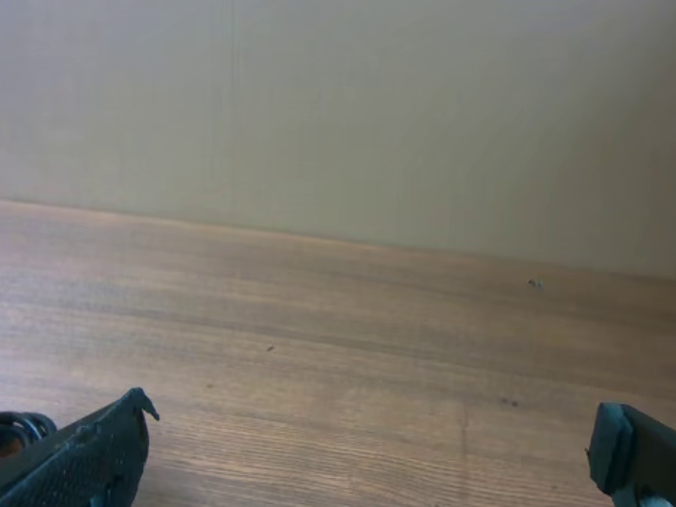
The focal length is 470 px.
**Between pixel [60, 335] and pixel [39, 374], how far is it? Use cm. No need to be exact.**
Around 5 centimeters.

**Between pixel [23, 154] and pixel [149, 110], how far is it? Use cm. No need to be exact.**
Around 20 centimeters.

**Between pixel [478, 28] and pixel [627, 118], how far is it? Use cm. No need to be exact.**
Around 21 centimeters.

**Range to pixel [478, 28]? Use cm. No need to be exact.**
Around 52 centimeters.

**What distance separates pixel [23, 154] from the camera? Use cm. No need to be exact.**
Around 66 centimeters.

